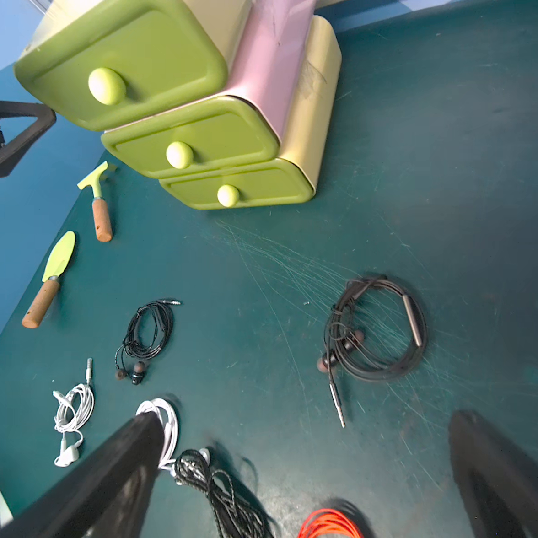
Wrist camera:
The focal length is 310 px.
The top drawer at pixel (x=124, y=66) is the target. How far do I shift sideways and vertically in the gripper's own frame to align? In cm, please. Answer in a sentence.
To line the gripper up with the top drawer at pixel (x=124, y=66) in its own frame, it should move 13.2 cm to the left and 10.6 cm up.

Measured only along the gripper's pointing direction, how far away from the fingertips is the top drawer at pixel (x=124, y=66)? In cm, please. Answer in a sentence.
In the gripper's forward direction, the gap from the tips to the top drawer at pixel (x=124, y=66) measures 20.3 cm.

